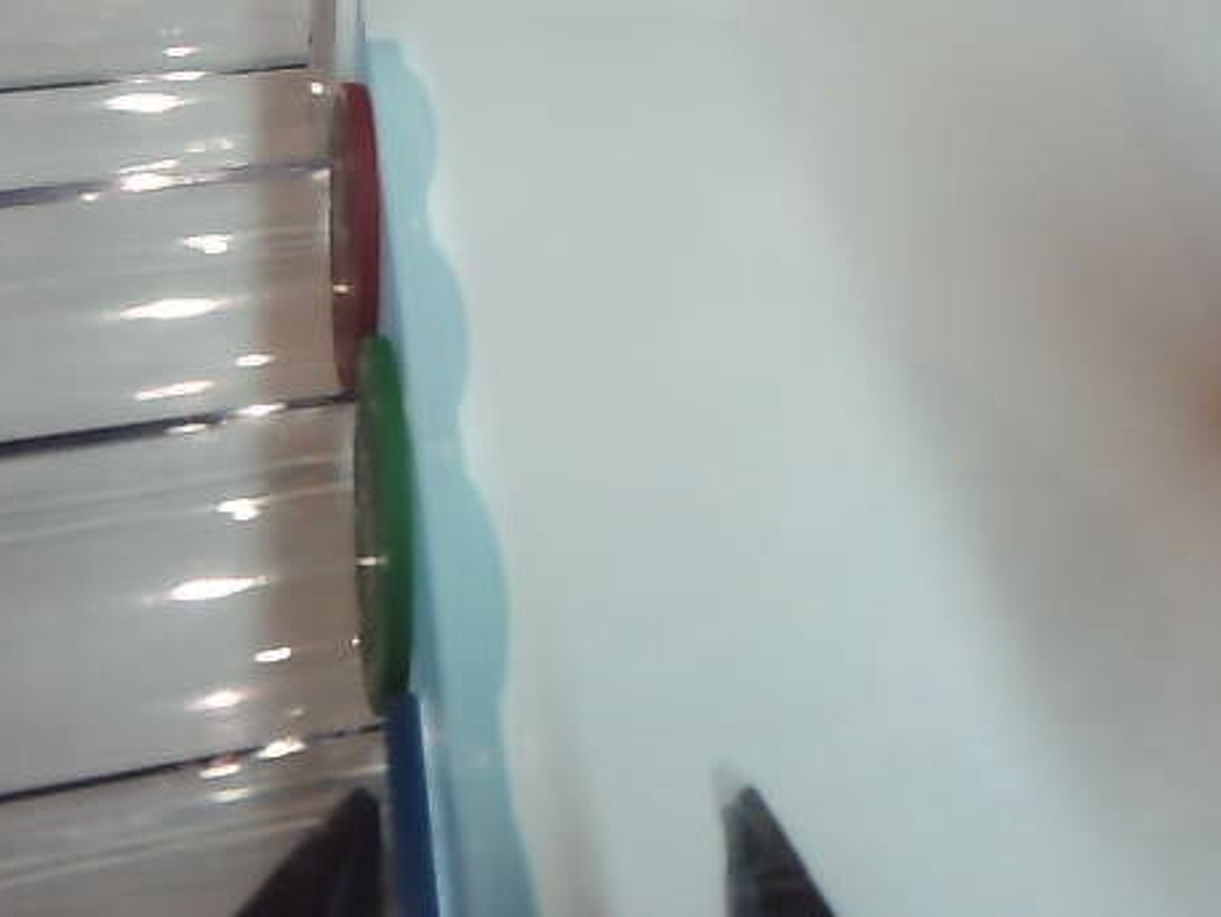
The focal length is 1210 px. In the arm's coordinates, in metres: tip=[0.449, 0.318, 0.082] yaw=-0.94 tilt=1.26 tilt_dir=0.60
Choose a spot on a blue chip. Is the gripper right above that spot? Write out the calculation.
Blue chip: pixel (409, 827)
Spot straight below the gripper: (536, 912)
Gap right in the image ~ -0.010 m
Gap up in the image ~ -0.002 m
Image right, in the arm's axes = (cos(yaw), sin(yaw)) = (cos(-0.94), sin(-0.94)) = (0.590, -0.808)
Image up, in the arm's axes = (-sin(yaw), cos(yaw)) = (0.808, 0.590)
Move = gap right * image right + gap up * image up = -0.010 * (0.590, -0.808) + (-0.002) * (0.808, 0.590) = (-0.008, 0.007) m
New position = tip + move = (0.449, 0.318) + (-0.008, 0.007) = (0.441, 0.325) m
Length of the move = sqrt((-0.008)**2 + 0.007**2) = 0.011 m
Lined up (within 0.02 m)? 0.011 < 0.02, so yes
